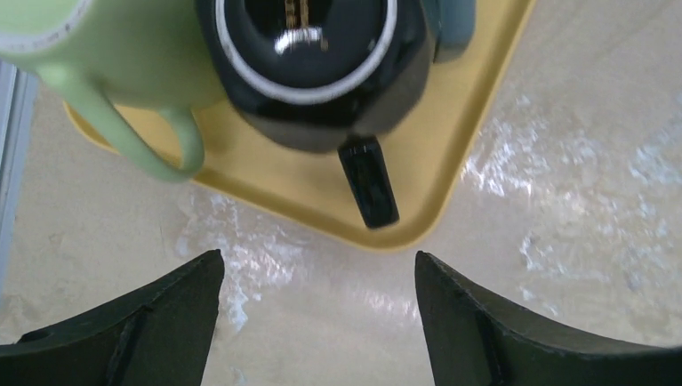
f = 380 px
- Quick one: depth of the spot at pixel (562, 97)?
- 20 centimetres
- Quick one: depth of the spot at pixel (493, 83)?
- 20 centimetres
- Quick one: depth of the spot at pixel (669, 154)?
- 20 centimetres
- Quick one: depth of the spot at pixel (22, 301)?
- 25 centimetres
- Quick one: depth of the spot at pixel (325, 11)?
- 10 centimetres
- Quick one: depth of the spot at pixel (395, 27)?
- 10 centimetres
